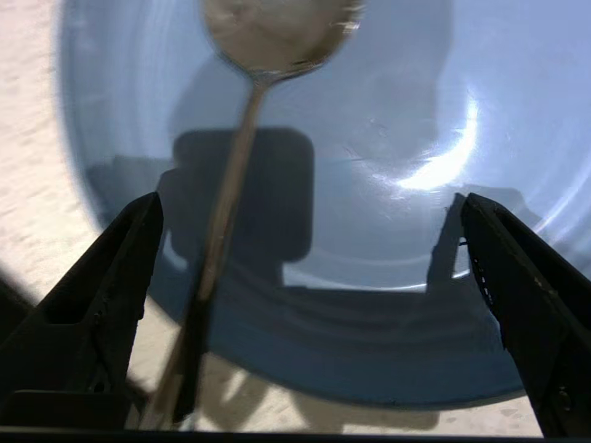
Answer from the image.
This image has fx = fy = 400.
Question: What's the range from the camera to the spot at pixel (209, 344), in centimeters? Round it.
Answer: Roughly 12 centimeters.

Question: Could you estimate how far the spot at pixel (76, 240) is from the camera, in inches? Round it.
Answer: Estimated at 6 inches.

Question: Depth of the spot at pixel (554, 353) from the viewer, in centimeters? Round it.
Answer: Roughly 8 centimeters.

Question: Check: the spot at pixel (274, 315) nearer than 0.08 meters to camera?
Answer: No

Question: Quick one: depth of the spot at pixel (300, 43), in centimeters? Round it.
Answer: Looks like 13 centimeters.

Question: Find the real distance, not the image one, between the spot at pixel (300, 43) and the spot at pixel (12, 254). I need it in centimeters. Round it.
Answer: I'd say 14 centimeters.

